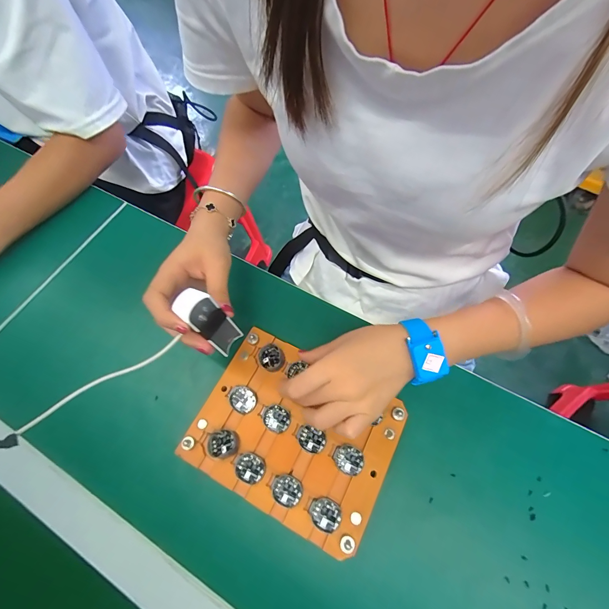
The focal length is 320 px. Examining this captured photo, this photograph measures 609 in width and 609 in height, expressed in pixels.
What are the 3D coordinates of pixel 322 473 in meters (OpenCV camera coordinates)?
(0.017, 0.161, 0.306)

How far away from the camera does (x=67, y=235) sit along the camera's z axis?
442mm

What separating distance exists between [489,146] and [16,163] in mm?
969

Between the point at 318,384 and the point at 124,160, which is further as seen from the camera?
the point at 124,160

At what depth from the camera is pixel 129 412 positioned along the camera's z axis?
1.107ft

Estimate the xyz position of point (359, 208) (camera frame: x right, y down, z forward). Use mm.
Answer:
(45, -78, 259)

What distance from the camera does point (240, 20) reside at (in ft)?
0.693

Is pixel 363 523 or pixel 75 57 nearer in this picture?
pixel 363 523

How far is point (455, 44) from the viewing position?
16.4 cm

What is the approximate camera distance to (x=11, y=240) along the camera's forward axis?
1.403 feet

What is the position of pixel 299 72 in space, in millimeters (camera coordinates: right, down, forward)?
(-3, -142, 197)

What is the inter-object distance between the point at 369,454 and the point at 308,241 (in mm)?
278

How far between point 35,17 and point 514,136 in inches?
20.49

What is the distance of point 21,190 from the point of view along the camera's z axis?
0.418 metres

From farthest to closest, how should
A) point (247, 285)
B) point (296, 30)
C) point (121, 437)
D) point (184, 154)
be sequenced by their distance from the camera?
point (184, 154)
point (247, 285)
point (121, 437)
point (296, 30)

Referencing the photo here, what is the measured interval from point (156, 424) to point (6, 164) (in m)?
0.769

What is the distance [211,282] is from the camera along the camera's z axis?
295 millimetres

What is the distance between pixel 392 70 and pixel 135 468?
386mm

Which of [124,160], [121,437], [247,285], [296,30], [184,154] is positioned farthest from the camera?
[184,154]

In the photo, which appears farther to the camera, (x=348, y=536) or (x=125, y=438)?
(x=125, y=438)

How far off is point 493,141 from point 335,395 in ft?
0.683

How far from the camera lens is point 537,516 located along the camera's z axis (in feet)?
0.973

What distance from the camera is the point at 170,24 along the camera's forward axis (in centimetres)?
194.6
